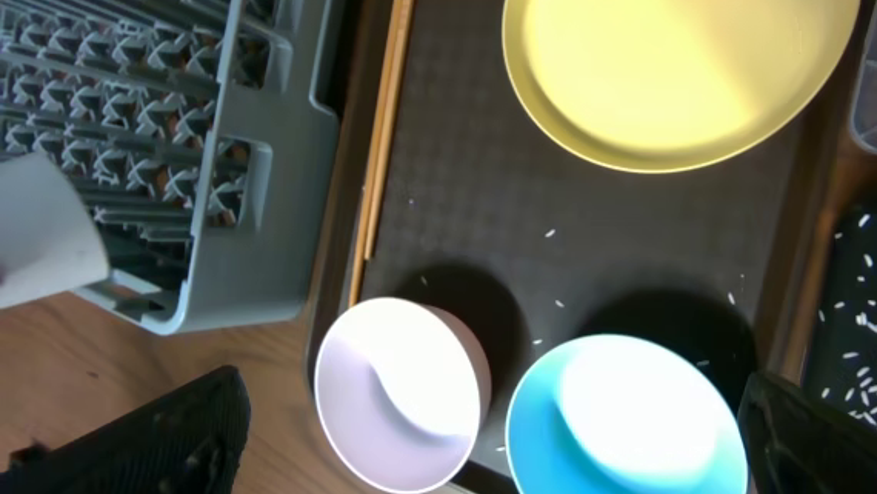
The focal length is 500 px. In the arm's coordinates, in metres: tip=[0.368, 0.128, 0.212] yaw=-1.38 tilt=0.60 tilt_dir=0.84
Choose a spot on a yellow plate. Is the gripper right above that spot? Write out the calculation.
Yellow plate: at (671, 50)
Where the gripper would land: (631, 303)
Gap right in the picture ≈ 0.025 m
Gap up in the picture ≈ 0.148 m
Picture right, in the arm's axes = (cos(yaw), sin(yaw)) = (cos(-1.38), sin(-1.38)) = (0.190, -0.982)
Picture up, in the arm's axes = (-sin(yaw), cos(yaw)) = (0.982, 0.190)
Move = gap right · picture right + gap up · picture up = 0.025 · (0.190, -0.982) + 0.148 · (0.982, 0.190) = (0.150, 0.004) m
Target = tip + move = (0.368, 0.128) + (0.150, 0.004) = (0.518, 0.132) m
Length of the move = √(0.150² + 0.004²) = 0.150 m
Lined up (within 0.02 m)? 0.150 ≥ 0.02, so no
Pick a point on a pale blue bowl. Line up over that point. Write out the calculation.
Pale blue bowl: at (562, 477)
Where the gripper would land: (631, 303)
Gap right in the picture ≈ -0.037 m
Gap up in the picture ≈ -0.100 m
Picture right, in the arm's axes = (cos(yaw), sin(yaw)) = (cos(-1.38), sin(-1.38)) = (0.190, -0.982)
Picture up, in the arm's axes = (-sin(yaw), cos(yaw)) = (0.982, 0.190)
Move = gap right · picture right + gap up · picture up = -0.037 · (0.190, -0.982) + (-0.100) · (0.982, 0.190) = (-0.105, 0.017) m
Target = tip + move = (0.368, 0.128) + (-0.105, 0.017) = (0.263, 0.145) m
Length of the move = √((-0.105)² + 0.017²) = 0.106 m
Already lined up (within 0.02 m)? 0.106 ≥ 0.02, so no
